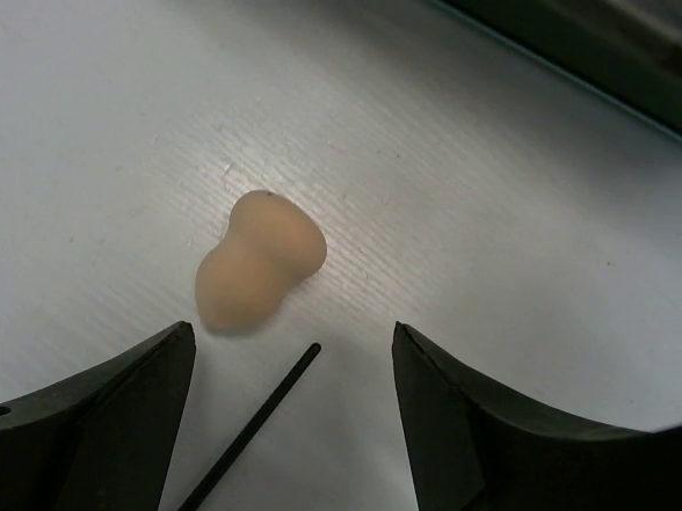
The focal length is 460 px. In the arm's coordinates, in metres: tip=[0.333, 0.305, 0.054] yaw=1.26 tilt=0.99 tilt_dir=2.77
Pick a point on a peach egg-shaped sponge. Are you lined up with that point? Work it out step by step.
Peach egg-shaped sponge: at (255, 261)
Spot straight below the gripper: (286, 334)
Gap right in the image ~ -0.013 m
Gap up in the image ~ 0.025 m
Image right, in the arm's axes = (cos(yaw), sin(yaw)) = (cos(1.26), sin(1.26)) = (0.306, 0.952)
Image up, in the arm's axes = (-sin(yaw), cos(yaw)) = (-0.952, 0.306)
Move = gap right * image right + gap up * image up = -0.013 * (0.306, 0.952) + 0.025 * (-0.952, 0.306) = (-0.028, -0.005) m
Goal = tip + move = (0.333, 0.305) + (-0.028, -0.005) = (0.305, 0.300) m
Length of the move = sqrt((-0.028)**2 + (-0.005)**2) = 0.028 m
Lined up (within 0.02 m)? 0.028 >= 0.02, so no
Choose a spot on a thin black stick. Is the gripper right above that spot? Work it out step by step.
Thin black stick: at (236, 445)
Spot straight below the gripper: (286, 334)
Gap right in the image ~ -0.020 m
Gap up in the image ~ -0.045 m
Image right, in the arm's axes = (cos(yaw), sin(yaw)) = (cos(1.26), sin(1.26)) = (0.306, 0.952)
Image up, in the arm's axes = (-sin(yaw), cos(yaw)) = (-0.952, 0.306)
Move = gap right * image right + gap up * image up = -0.020 * (0.306, 0.952) + (-0.045) * (-0.952, 0.306) = (0.037, -0.033) m
Goal = tip + move = (0.333, 0.305) + (0.037, -0.033) = (0.370, 0.272) m
Length of the move = sqrt(0.037**2 + (-0.033)**2) = 0.050 m
Lined up (within 0.02 m)? 0.050 >= 0.02, so no
